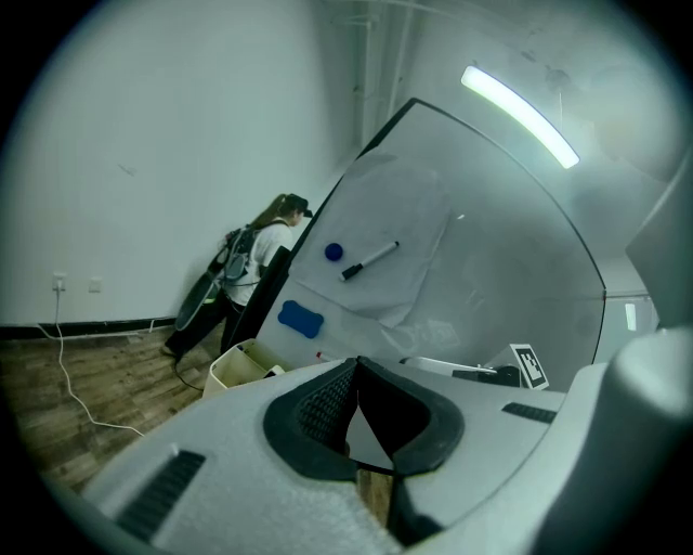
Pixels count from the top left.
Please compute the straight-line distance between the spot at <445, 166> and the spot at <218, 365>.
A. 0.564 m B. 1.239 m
A
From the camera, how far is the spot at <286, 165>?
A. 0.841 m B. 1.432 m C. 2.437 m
B
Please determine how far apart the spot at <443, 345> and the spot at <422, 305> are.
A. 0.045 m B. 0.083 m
B
